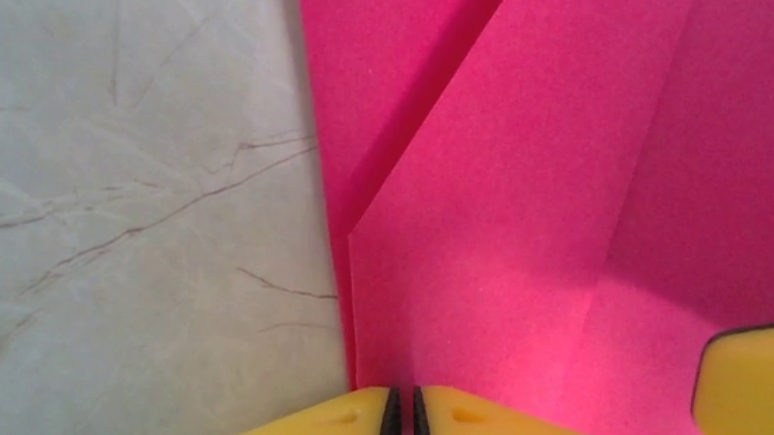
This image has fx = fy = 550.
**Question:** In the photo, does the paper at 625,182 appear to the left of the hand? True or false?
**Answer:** false

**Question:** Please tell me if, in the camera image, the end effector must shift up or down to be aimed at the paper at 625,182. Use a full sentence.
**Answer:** In the gripper's camera frame, the direction toward the paper at 625,182 is up.

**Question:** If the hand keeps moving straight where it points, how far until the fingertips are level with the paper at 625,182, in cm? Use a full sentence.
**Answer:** Along the gripper's pointing direction, the paper at 625,182 lies ahead of the fingertips by 2.1 centimetres.

